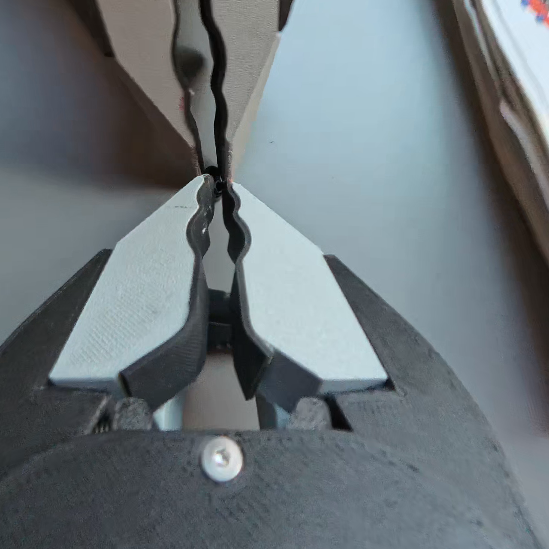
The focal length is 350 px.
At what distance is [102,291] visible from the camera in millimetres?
79

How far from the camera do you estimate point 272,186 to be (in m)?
0.163

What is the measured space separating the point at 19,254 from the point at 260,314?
131 mm

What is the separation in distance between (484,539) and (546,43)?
202 mm

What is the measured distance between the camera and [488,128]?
17.7 centimetres

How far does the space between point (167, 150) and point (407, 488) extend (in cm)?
15.0

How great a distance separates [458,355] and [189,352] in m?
0.141

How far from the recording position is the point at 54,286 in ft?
0.475

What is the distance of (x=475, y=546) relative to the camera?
0.172ft

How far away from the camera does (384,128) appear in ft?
0.563

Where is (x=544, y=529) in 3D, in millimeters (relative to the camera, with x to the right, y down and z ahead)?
(105, 99, 177)

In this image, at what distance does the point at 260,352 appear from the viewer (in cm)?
7.3

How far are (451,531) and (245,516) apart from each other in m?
0.026

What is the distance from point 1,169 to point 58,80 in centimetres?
5.3

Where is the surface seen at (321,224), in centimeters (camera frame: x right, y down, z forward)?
(2.0, -2.5, 16.6)

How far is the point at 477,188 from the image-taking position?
0.178m

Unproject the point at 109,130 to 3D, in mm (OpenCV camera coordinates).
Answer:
(-81, -71, 150)

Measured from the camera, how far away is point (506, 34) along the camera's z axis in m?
0.158
